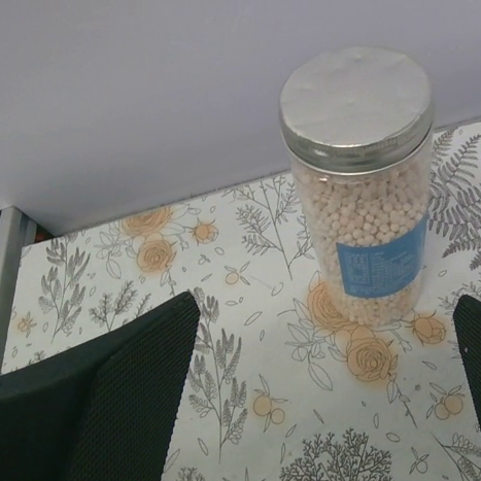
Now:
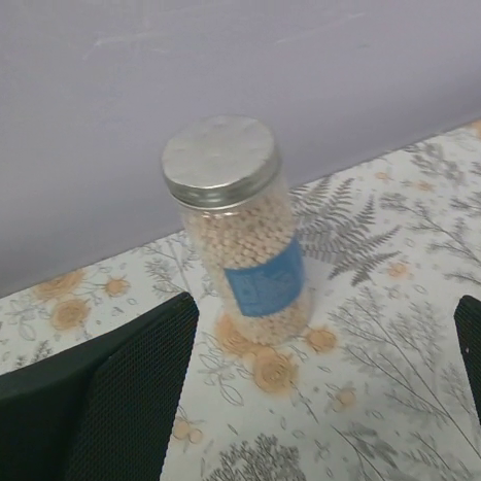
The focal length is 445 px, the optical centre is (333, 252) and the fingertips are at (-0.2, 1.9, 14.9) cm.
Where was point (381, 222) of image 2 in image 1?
out of view
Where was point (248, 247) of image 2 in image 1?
[370, 221]
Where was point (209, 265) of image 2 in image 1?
[318, 234]
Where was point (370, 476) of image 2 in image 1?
out of view
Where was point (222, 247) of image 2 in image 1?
[339, 217]
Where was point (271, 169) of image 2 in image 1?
[424, 128]
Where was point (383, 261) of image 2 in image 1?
out of view
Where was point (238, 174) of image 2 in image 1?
[380, 131]
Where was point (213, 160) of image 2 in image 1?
[347, 107]
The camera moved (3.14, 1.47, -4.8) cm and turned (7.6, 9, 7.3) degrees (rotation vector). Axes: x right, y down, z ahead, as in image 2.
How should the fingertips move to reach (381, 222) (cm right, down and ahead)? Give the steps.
Match in image 1: out of view, so can't triangulate
Depth ≈ 37.5 cm
Right of the camera = (x - centre x) * depth / focal length = (381 - 333) * 37.5 / 445 = 4.0 cm
Down from the camera = (y - centre y) * depth / focal length = (222 - 252) * 37.5 / 445 = -2.5 cm
From the fingertips = (right, down, depth) - fingertips = (4.0, -2.5, 37.5) - (-0.2, 1.9, 14.9) = (4.2, -4.4, 22.6) cm
Is that point where the fingertips would close? no
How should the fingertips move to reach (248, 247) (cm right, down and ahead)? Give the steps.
Match in image 1: (370, 221)
Lens distortion: small
Corrected for the turn = (370, 221) rotated by (-7.6, -9, -7.3) degrees = (300, 280)
Parallax in x = 300 - 248 = 52 px
Pixels from centre = 300 - 333 = -33 px
Depth = (focal length * move right - pixels from centre * move ahead) / parallax = (445 * 3.14 - (-33) * (-4.8)) / 52 = (1397.3 - 158.4) / 52 = 1238.9 / 52 = 23.8 cm
Right of the camera = (x - centre x) * depth / focal length = (248 - 333) * 23.8 / 445 = -4.5 cm
Down from the camera = (y - centre y) * depth / focal length = (247 - 252) * 23.8 / 445 = -0.3 cm
From the fingertips = (right, down, depth) - fingertips = (-4.5, -0.3, 23.8) - (-0.2, 1.9, 14.9) = (-4.3, -2.2, 8.9) cm
Is that point where the fingertips would close? no
